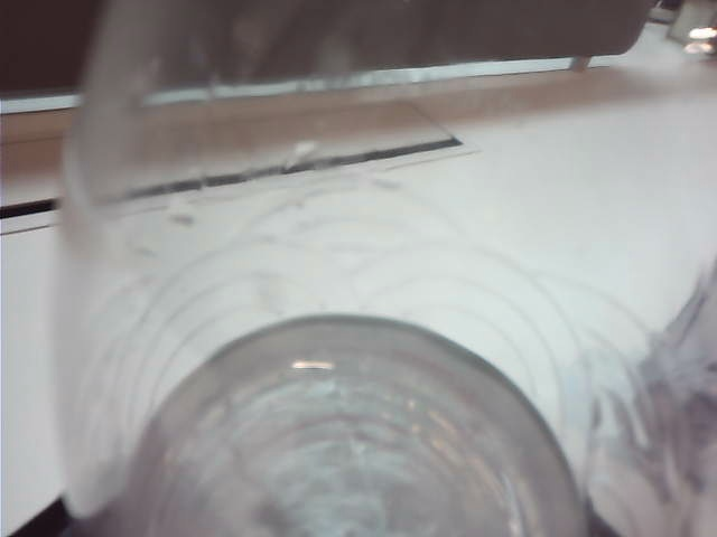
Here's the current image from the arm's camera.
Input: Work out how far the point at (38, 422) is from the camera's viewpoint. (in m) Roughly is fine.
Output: 0.21
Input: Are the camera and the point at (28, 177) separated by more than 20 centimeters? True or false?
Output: true
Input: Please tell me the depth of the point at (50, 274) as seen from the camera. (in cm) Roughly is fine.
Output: 28
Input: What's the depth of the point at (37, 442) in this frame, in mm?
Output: 204
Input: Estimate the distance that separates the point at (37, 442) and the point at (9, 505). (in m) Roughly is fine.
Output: 0.03
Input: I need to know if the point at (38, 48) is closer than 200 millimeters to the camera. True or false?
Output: false
